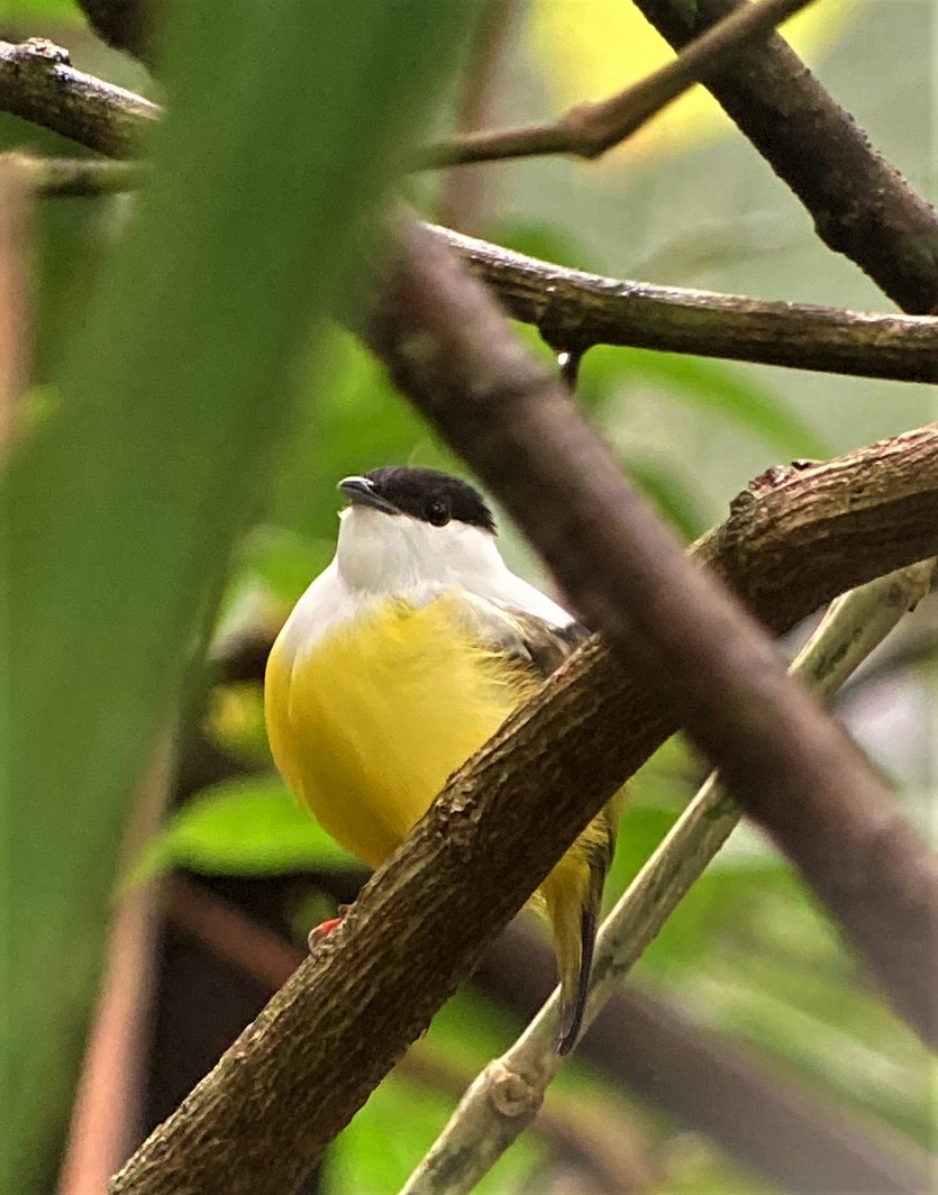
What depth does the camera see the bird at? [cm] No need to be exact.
37 cm.
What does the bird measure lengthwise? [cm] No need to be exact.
10 cm.
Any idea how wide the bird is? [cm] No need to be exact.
5 cm.
